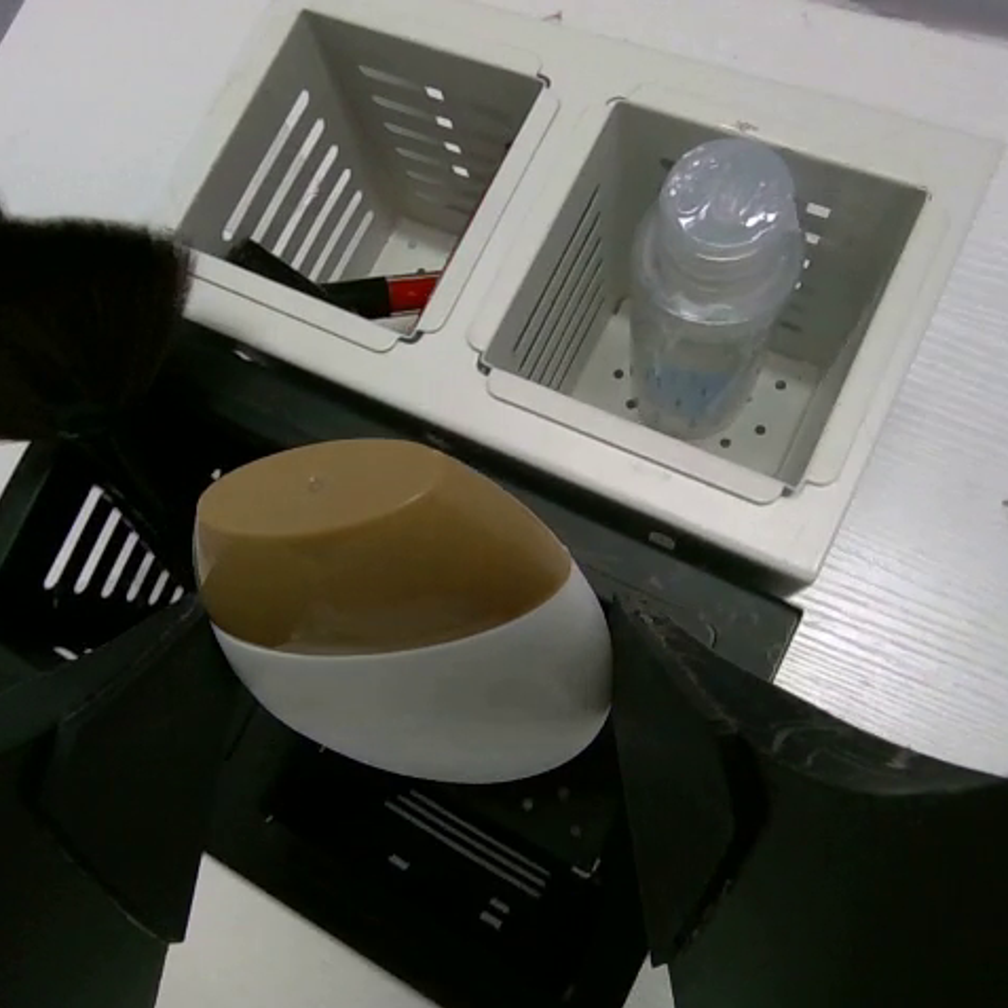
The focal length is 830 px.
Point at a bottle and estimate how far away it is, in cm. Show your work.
Location: (715, 265)
Edges: (632, 254), (776, 314)
Span in pixels = √((776 − 632)² + (314 − 254)²) = 156 px
Physical span ≈ 3.7 cm
Depth = focal length × physical span ÷ span in pixels = 830 × 3.7 ÷ 156 = 19.7 cm
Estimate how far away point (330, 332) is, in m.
0.202
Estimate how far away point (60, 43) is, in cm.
41.9
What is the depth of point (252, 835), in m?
0.183
